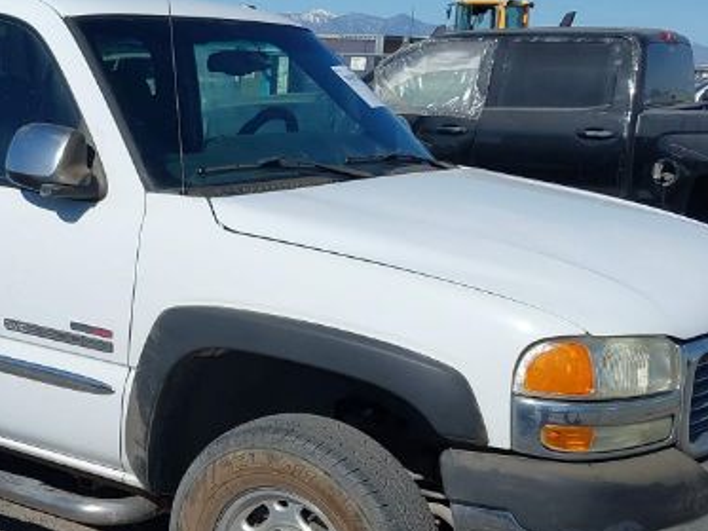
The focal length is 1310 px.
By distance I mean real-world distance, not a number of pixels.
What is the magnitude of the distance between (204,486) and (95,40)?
4.92ft

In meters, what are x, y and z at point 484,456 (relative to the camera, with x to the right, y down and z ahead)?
(0.33, 0.49, 3.39)

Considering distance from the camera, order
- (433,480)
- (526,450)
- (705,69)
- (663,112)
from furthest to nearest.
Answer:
(705,69) > (663,112) > (433,480) > (526,450)

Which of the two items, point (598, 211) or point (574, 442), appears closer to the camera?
point (574, 442)

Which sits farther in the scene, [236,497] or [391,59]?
[391,59]

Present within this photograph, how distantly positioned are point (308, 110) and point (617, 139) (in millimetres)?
5226

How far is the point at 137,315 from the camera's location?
3841 mm

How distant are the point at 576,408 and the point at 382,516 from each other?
22.5 inches

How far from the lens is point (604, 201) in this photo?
480cm

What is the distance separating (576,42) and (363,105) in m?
5.25

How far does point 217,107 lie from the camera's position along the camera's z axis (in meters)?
4.42

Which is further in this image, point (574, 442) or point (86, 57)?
point (86, 57)

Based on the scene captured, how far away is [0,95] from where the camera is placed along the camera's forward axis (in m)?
4.29

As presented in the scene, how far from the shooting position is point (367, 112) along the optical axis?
5.03 metres

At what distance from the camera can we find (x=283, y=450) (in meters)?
3.60

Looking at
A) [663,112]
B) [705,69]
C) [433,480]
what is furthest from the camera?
[705,69]

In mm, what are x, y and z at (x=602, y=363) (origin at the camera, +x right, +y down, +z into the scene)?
(613, 246, 3380)

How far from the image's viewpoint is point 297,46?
16.7 feet

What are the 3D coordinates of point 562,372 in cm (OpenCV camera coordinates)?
(51, 27, 333)

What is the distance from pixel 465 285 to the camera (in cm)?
345

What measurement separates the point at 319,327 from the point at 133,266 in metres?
0.66

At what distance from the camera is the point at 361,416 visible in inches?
160

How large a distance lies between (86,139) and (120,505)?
115 cm
